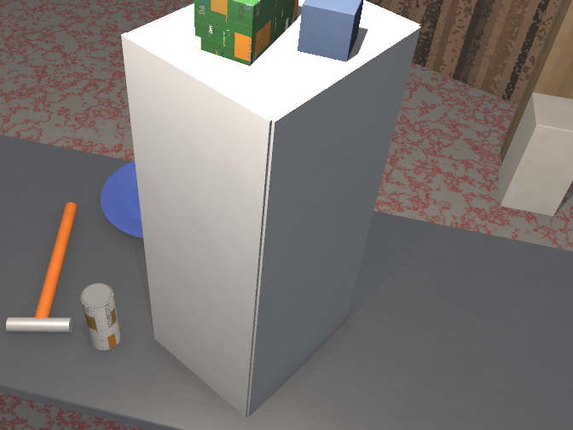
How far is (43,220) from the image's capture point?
1.34 meters

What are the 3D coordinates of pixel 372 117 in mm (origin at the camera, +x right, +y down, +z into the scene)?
(110, -126, 824)

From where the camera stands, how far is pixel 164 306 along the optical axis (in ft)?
3.46

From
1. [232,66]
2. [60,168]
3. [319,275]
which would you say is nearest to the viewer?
[232,66]

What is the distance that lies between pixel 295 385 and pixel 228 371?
156 millimetres

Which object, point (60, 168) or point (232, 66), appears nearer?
point (232, 66)

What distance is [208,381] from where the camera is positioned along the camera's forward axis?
1.10 meters

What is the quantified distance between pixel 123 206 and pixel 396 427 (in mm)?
723

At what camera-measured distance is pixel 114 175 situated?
1.43 m

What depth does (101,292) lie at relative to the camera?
1.06 meters

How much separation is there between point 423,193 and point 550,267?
1.36 m

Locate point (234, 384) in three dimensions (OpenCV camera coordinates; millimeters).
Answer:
(-85, 274, 1029)

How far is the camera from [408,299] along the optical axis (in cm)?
127.8

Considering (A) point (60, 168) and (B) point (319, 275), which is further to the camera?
(A) point (60, 168)

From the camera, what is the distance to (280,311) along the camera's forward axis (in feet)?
3.05

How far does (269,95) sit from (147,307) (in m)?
0.67

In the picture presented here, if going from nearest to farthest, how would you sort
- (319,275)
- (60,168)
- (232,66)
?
1. (232,66)
2. (319,275)
3. (60,168)

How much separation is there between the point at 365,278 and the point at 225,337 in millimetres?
432

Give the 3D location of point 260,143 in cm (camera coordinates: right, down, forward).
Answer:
(-2.7, -7.4, 66.2)

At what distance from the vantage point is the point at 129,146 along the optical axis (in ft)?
9.09

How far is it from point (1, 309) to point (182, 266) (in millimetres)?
461

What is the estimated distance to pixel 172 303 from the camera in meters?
1.02
